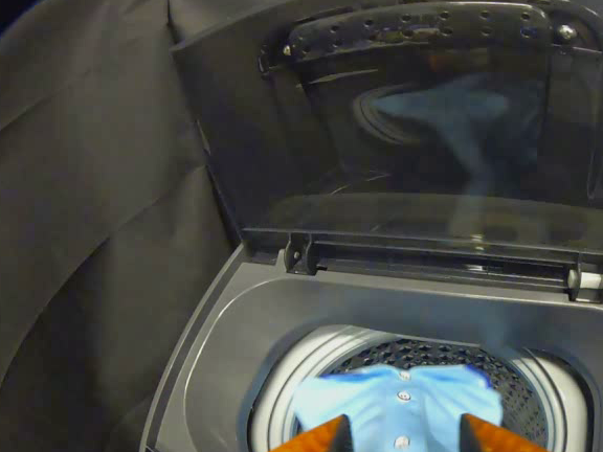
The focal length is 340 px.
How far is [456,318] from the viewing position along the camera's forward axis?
0.701ft

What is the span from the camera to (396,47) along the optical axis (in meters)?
0.168

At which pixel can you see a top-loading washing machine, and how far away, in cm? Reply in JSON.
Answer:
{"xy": [204, 380], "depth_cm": 23.6}

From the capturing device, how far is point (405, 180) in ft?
0.741

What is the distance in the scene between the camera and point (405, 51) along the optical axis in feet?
0.550

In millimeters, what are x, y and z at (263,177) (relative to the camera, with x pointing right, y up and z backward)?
(-33, 46, -280)

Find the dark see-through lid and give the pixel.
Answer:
(455,118)

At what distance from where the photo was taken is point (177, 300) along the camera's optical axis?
662mm

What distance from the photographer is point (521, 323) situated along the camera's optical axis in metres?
0.185

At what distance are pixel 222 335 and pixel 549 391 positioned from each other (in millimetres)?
257

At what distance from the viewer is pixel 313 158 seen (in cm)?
24.8

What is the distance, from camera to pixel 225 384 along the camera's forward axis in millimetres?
248

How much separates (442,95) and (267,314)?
23.4 centimetres

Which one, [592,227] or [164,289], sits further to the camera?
[164,289]

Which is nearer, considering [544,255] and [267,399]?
[544,255]

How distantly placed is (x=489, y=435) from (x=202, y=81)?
0.999ft

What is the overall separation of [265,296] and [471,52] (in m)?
0.253

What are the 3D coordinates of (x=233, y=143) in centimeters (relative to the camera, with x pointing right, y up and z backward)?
(-5.8, 7.6, -27.0)

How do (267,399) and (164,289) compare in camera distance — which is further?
(164,289)
